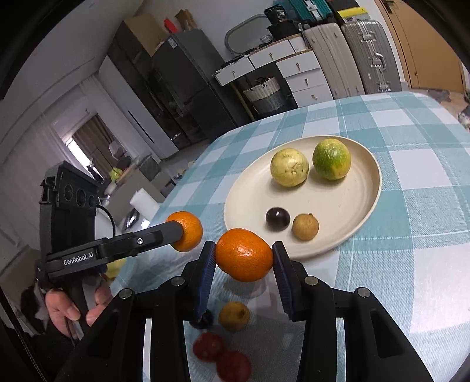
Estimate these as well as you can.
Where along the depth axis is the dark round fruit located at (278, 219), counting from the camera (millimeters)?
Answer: 189 millimeters.
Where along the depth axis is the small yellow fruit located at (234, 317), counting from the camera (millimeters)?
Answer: 135 millimeters.
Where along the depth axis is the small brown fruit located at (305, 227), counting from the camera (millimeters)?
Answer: 160 millimeters.
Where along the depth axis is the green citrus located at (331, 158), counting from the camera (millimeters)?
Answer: 179 millimeters.
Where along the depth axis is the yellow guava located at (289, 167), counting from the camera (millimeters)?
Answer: 207 millimeters.
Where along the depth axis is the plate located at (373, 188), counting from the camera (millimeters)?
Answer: 154 millimeters.
